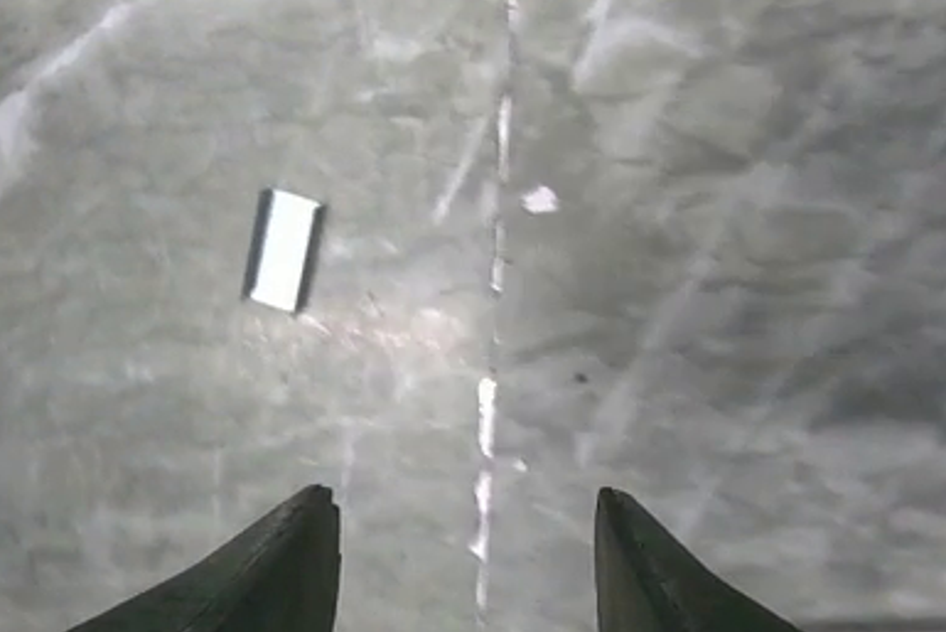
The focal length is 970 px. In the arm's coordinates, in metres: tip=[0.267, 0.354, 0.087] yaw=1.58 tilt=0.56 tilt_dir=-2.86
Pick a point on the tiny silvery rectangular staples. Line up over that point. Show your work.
Tiny silvery rectangular staples: pixel (286, 249)
Where the gripper would land: (532, 366)
Offset right in the picture: about -0.056 m
Offset up in the picture: about 0.026 m
Picture right, in the arm's axes = (cos(yaw), sin(yaw)) = (cos(1.58), sin(1.58)) = (-0.009, 1.000)
Picture up, in the arm's axes = (-sin(yaw), cos(yaw)) = (-1.000, -0.009)
Move = offset right * picture right + offset up * picture up = -0.056 * (-0.009, 1.000) + 0.026 * (-1.000, -0.009) = (-0.025, -0.056) m
Goal = tip + move = (0.267, 0.354) + (-0.025, -0.056) = (0.242, 0.298) m
Distance to move = sqrt((-0.025)^2 + (-0.056)^2) = 0.061 m
Lined up to begin with (within 0.02 m)? 0.061 >= 0.02, so no
